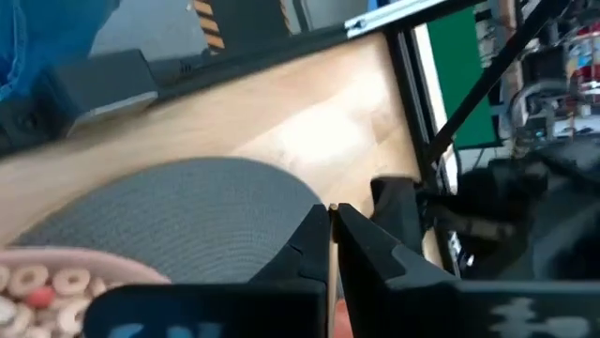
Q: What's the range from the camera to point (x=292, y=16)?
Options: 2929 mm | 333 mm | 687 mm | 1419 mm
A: 333 mm
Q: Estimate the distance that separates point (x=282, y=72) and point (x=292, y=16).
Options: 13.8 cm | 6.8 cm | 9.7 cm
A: 6.8 cm
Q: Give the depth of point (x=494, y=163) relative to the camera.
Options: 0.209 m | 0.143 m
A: 0.209 m
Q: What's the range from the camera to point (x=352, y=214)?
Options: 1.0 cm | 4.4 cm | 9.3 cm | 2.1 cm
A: 9.3 cm
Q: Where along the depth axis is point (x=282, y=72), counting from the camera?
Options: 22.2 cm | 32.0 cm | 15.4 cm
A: 32.0 cm
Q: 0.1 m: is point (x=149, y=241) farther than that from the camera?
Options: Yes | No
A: Yes
